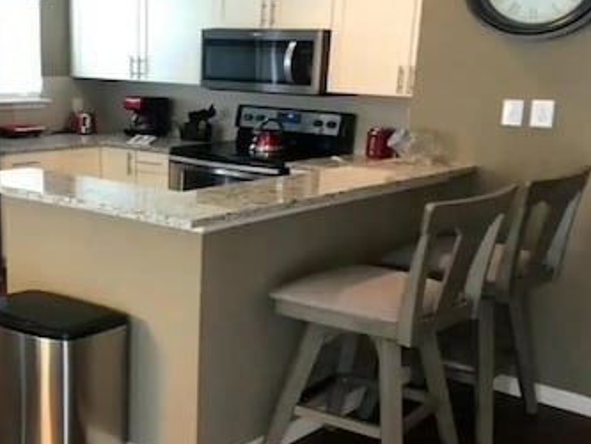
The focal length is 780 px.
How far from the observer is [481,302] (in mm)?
2960

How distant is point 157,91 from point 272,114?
1083 mm

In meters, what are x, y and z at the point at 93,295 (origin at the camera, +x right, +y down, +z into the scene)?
(-0.71, 0.26, 2.72)

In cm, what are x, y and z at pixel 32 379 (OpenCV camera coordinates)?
(-85, 51, 247)

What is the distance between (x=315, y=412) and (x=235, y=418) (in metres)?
0.28

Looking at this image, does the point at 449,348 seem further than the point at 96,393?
Yes

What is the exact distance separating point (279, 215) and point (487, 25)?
144cm

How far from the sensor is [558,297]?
3506 millimetres

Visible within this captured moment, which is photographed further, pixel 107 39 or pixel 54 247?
pixel 107 39

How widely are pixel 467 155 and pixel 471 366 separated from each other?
0.92 meters

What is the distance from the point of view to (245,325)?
2.68 meters

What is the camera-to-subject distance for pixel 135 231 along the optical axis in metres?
2.56

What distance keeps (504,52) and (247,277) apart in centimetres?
158

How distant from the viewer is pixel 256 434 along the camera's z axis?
9.33 ft

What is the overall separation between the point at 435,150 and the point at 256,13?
1649mm

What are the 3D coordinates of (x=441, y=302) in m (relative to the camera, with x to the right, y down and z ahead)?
(0.44, 0.25, 2.49)

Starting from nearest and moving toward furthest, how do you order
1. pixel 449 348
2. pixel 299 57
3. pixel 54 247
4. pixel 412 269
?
1. pixel 412 269
2. pixel 54 247
3. pixel 449 348
4. pixel 299 57

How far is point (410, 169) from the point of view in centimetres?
335

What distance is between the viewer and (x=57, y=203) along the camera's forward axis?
245cm

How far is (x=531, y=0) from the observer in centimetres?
330

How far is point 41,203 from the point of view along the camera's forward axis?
8.94 feet

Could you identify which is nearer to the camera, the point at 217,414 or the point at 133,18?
the point at 217,414

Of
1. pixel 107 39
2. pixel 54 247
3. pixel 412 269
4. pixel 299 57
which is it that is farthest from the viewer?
pixel 107 39
